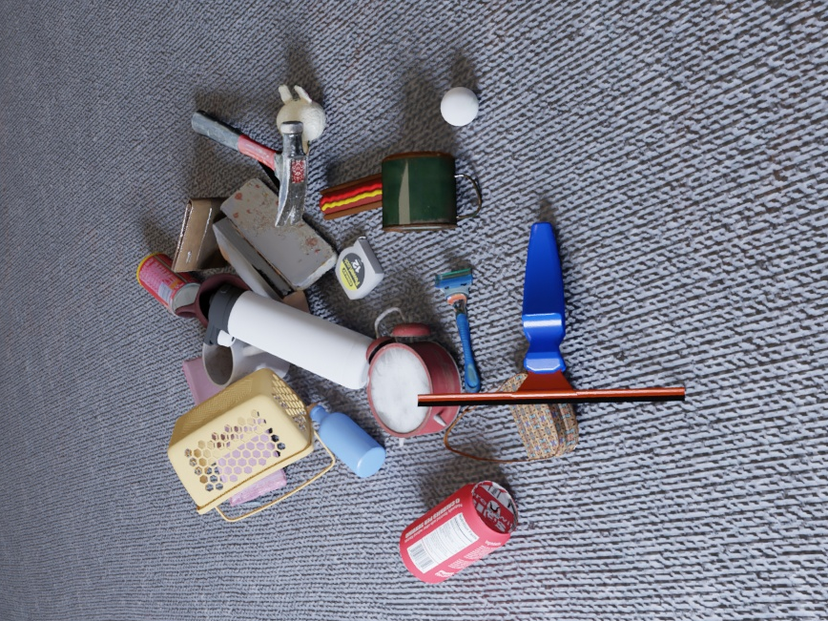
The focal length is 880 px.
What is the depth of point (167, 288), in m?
1.39
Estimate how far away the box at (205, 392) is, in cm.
133.4
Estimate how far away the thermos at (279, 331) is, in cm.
112.8
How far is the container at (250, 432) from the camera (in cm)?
119.3
